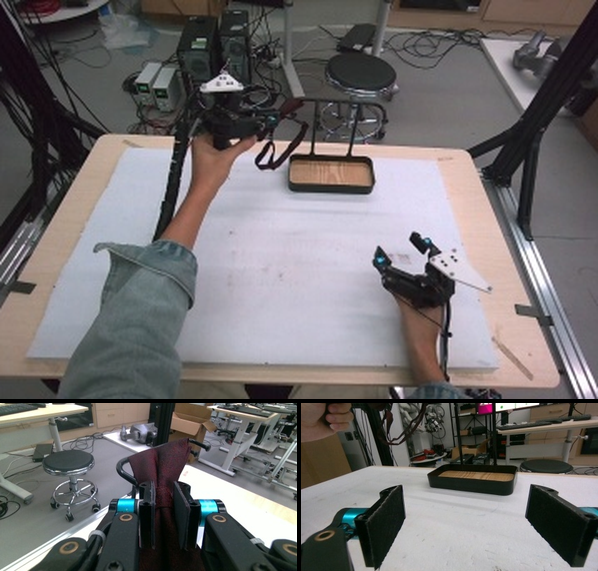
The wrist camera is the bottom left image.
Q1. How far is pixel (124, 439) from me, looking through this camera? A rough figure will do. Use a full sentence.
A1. Measured from the camera, pixel (124, 439) is 2.4 m away.

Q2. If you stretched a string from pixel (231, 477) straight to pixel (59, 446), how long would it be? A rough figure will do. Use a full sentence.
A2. A string stretched from pixel (231, 477) to pixel (59, 446) would measure 2.0 m.

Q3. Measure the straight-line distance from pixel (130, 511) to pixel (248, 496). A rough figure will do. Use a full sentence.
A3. Measured point to point, pixel (130, 511) and pixel (248, 496) are 0.6 m apart.

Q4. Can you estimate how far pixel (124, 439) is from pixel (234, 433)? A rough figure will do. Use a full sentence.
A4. In the real scene, pixel (234, 433) and pixel (124, 439) are separated by 2.2 m, point to point.

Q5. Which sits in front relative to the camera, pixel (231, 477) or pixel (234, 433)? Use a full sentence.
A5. Comparing pixel (231, 477) and pixel (234, 433), the smaller distance from the camera belongs to pixel (231, 477).

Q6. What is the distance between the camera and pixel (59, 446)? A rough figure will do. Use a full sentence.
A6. The image puts pixel (59, 446) at a depth of 1.6 m.

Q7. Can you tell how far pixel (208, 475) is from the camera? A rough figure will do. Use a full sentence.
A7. The camera is separated from pixel (208, 475) by 0.6 m.

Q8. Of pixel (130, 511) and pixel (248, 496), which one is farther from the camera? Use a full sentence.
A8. Comparing pixel (130, 511) and pixel (248, 496), the more distant object is pixel (248, 496).

